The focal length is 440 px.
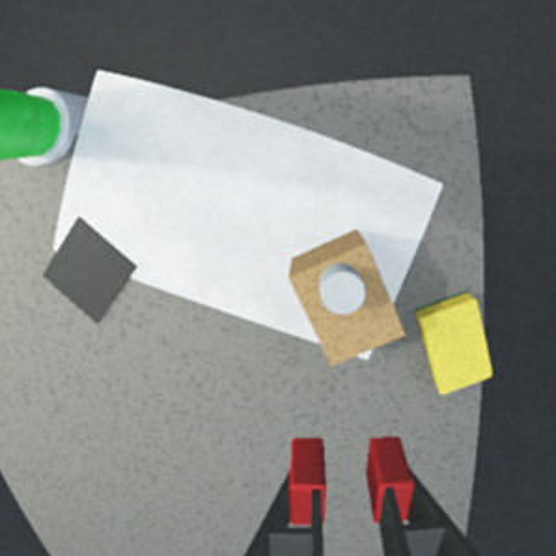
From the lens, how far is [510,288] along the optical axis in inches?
56.16

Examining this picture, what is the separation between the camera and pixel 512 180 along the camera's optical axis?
132.7 cm

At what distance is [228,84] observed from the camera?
51.75 inches

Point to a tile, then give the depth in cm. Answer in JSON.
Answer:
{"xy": [88, 269], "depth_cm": 49.4}

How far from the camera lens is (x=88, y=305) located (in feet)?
1.660

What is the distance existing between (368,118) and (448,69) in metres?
1.063

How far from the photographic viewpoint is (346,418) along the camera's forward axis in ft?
1.736

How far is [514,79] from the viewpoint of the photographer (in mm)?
1235

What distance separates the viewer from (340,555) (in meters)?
0.601

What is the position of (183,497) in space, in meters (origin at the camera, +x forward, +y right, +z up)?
(0.583, -0.141, -0.318)

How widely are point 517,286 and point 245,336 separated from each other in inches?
50.35

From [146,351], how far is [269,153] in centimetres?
27.6

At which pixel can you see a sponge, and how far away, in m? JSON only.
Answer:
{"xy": [454, 342], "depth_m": 0.459}

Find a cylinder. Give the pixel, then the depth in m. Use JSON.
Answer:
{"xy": [342, 288], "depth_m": 0.362}

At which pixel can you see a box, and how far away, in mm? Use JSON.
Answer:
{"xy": [351, 327], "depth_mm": 406}

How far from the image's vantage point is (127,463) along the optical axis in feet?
1.881

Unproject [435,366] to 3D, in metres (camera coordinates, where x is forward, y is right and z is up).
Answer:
(0.468, 0.177, -0.099)
